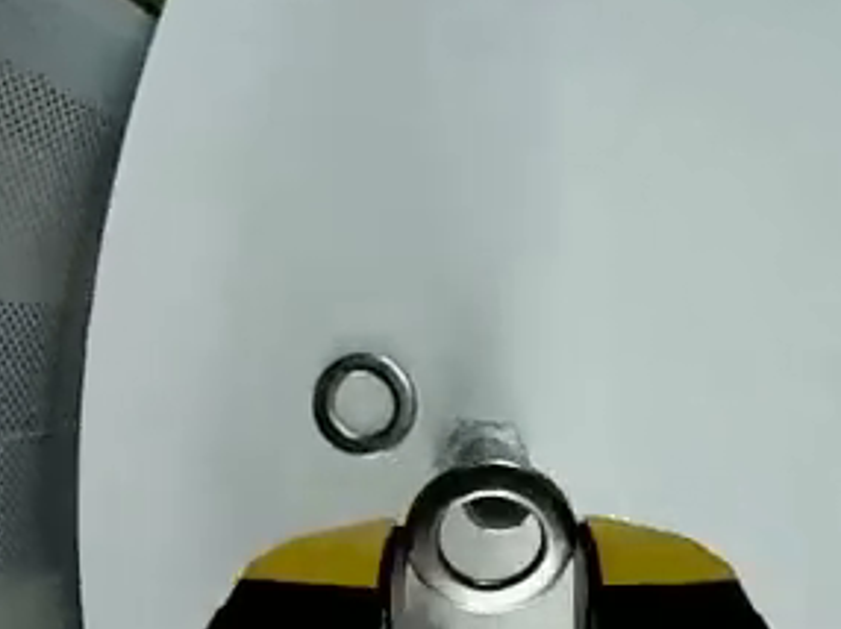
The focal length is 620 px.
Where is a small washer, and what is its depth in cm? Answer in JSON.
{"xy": [377, 365], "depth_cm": 21.0}
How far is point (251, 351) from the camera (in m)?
0.212
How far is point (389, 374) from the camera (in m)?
0.210
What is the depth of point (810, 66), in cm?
24.6
